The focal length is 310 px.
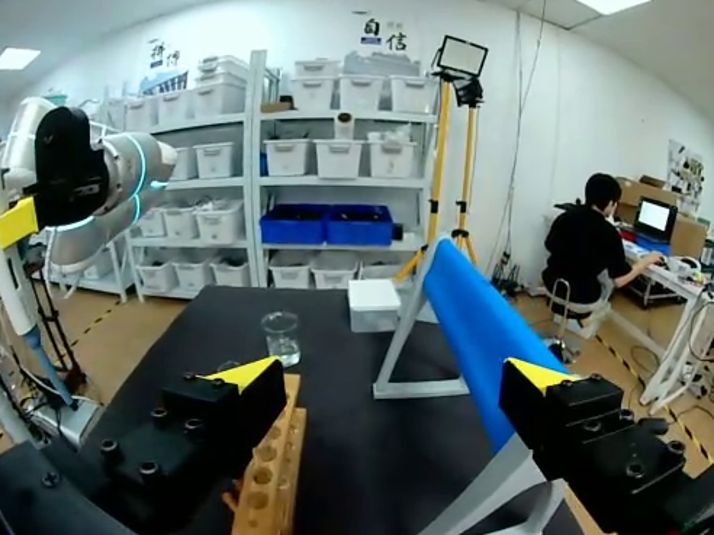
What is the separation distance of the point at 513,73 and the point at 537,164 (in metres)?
0.857

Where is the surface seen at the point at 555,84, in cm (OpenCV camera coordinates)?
(174.4, -166.5, 197.1)

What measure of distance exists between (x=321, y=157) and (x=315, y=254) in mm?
805

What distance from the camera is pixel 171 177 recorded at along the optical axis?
1.852 m

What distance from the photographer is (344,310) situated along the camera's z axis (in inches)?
28.83

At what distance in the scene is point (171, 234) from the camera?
1.977 m

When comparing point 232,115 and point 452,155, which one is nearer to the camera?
point 232,115

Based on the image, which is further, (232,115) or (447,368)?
(232,115)

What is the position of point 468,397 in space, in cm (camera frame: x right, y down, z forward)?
(17.6, 21.7, 44.7)

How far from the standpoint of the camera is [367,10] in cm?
181.2

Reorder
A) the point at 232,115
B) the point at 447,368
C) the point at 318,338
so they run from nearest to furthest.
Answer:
1. the point at 447,368
2. the point at 318,338
3. the point at 232,115

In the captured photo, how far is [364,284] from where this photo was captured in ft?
2.343

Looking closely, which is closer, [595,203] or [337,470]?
[337,470]

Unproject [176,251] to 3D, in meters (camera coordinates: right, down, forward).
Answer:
(-1.562, -0.119, 2.303)

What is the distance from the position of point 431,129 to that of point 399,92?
472mm

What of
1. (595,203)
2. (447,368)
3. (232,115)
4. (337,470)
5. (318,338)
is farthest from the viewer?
(232,115)

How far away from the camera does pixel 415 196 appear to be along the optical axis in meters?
2.388

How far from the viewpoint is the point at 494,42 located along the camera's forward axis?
1869 millimetres

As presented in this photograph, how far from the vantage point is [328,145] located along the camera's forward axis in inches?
65.47

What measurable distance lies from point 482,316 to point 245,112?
193.4 cm

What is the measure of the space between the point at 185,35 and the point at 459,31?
2.418m

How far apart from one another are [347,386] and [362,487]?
19.8 centimetres

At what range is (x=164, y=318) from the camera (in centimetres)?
198.7
